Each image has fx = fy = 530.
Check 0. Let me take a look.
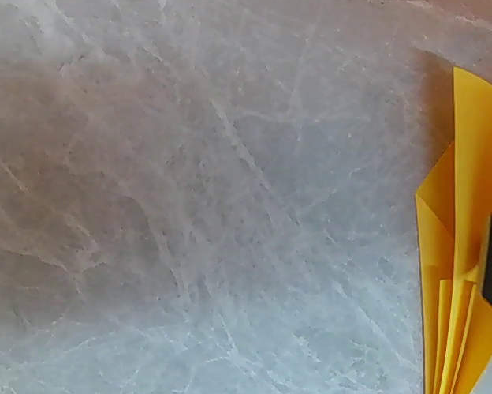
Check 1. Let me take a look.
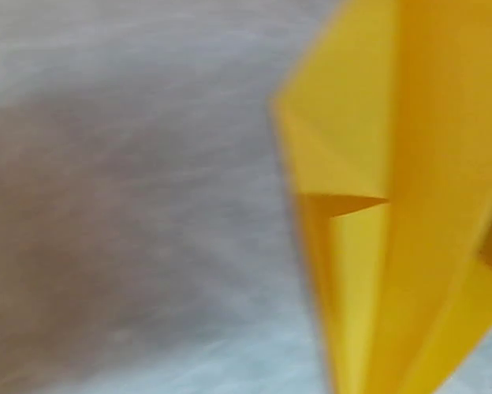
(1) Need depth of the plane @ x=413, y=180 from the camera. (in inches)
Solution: 7.4
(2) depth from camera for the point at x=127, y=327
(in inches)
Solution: 6.0
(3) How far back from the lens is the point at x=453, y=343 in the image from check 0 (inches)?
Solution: 9.3
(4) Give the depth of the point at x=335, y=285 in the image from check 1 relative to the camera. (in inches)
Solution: 7.1
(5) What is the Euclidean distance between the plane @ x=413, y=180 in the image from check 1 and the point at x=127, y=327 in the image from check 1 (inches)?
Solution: 4.4
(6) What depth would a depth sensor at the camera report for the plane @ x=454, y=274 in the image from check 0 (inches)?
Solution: 9.5
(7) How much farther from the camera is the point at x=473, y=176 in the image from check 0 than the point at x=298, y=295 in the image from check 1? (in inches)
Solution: 3.2
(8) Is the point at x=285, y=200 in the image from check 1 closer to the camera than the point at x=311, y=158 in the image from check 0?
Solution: yes
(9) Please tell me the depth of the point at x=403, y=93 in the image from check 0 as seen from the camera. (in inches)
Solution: 10.1
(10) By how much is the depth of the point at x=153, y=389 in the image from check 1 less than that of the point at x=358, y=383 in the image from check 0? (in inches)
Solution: 2.5
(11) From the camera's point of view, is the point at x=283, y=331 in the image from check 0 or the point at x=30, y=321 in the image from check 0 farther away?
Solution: point at x=283, y=331 in the image from check 0
